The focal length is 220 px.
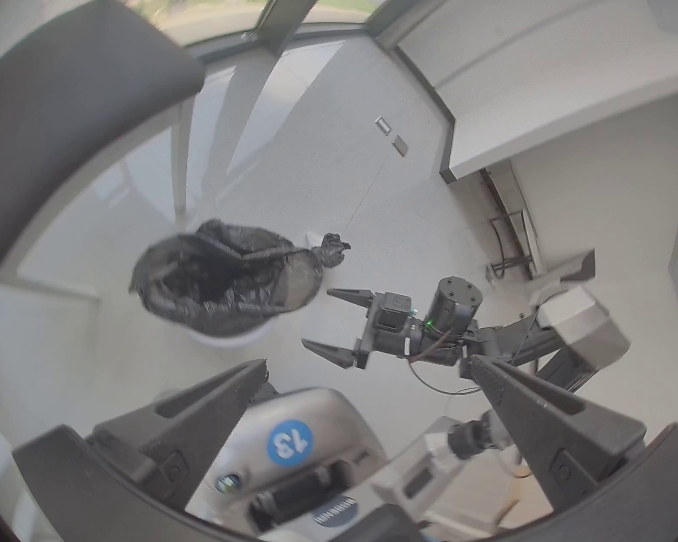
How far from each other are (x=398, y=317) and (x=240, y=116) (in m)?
0.86

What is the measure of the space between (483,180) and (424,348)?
2.99 metres

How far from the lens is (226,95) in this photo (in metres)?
0.65

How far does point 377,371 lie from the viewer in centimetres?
86.3

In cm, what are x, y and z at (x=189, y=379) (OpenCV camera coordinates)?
(-39.2, 28.5, 49.4)

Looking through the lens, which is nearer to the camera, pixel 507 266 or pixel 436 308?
pixel 436 308

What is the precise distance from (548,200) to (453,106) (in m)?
1.67

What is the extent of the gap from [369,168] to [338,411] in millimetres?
1024

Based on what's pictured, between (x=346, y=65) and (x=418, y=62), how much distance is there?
4.449 feet

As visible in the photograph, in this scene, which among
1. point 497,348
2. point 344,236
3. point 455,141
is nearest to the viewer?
point 497,348

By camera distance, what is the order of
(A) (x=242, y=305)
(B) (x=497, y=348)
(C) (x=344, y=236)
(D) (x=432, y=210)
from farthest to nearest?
1. (D) (x=432, y=210)
2. (C) (x=344, y=236)
3. (A) (x=242, y=305)
4. (B) (x=497, y=348)

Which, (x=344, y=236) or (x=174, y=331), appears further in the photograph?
(x=344, y=236)

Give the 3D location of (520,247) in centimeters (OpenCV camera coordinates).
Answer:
(268.5, -30.3, 265.6)

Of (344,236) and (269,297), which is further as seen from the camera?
(344,236)

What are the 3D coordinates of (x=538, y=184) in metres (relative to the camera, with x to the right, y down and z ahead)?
(2.378, -1.005, 1.910)

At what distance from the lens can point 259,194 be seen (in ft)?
2.27

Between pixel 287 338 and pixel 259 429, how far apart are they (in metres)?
0.33

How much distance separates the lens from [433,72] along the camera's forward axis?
1.74 m

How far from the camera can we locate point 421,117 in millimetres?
1603

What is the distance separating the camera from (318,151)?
86.4 cm

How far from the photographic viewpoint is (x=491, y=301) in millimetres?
1773

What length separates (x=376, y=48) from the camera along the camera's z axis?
146.1 cm

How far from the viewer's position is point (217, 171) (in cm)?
61.6
